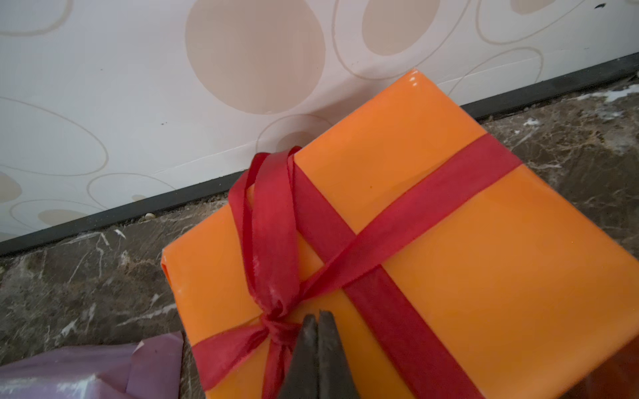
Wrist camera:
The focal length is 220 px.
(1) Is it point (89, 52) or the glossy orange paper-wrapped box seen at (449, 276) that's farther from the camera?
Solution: point (89, 52)
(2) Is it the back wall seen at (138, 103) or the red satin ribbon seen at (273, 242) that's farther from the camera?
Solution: the back wall
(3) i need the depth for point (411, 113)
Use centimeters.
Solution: approximately 12.4 centimeters
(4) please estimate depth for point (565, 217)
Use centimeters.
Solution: approximately 9.4 centimeters
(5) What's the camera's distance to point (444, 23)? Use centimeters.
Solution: approximately 17.6 centimeters
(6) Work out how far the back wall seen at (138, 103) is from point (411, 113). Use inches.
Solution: approximately 8.5 inches
